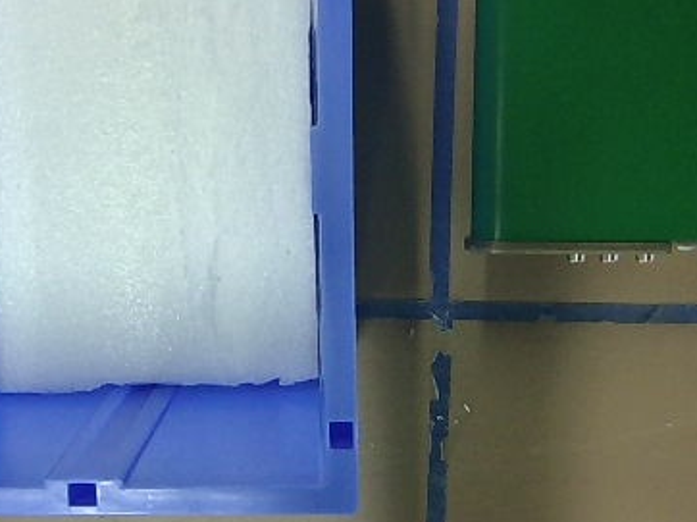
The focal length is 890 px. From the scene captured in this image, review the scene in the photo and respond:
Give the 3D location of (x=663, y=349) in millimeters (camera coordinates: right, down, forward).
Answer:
(155, 44, 464)

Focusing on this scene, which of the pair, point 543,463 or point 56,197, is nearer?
point 56,197

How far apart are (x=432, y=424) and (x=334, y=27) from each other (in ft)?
0.769

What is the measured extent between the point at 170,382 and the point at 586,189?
20.7 cm

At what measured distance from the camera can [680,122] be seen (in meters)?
0.376

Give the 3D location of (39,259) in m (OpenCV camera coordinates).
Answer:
(-0.146, -0.001, 0.409)

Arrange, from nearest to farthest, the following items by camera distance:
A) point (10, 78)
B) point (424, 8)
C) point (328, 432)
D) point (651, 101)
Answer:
point (328, 432), point (651, 101), point (10, 78), point (424, 8)

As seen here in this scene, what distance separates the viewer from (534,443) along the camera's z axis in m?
0.468

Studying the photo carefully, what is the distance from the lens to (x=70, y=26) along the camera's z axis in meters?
0.398

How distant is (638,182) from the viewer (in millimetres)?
378

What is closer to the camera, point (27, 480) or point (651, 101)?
point (27, 480)

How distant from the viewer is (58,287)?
412 mm

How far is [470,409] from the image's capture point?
1.521 feet

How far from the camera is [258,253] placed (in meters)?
0.415

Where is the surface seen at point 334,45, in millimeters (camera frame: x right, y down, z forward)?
(-5, -73, 302)

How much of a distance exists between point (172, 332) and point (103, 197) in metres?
0.071

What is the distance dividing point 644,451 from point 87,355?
28.2cm

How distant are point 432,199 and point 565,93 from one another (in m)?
0.096

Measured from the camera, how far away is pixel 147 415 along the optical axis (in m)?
0.390

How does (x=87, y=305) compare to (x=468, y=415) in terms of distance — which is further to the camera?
(x=468, y=415)

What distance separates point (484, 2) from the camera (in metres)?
0.374

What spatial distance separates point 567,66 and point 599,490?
22.3 cm

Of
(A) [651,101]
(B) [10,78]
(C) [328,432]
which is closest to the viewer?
(C) [328,432]
